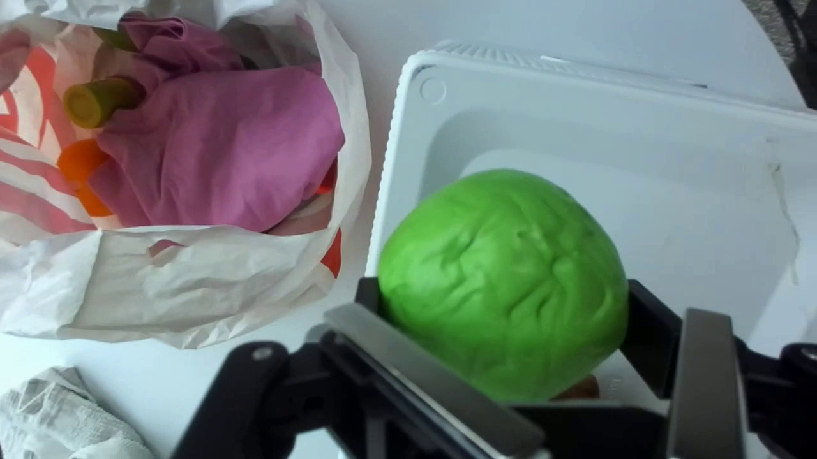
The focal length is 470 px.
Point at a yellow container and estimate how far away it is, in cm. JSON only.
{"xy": [95, 105], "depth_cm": 41.6}
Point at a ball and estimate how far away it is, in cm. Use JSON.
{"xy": [503, 275], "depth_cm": 12.1}
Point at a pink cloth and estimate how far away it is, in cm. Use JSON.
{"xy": [235, 140], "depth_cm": 40.6}
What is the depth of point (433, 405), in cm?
8.2
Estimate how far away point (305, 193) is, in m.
0.397
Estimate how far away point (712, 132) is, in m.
0.224
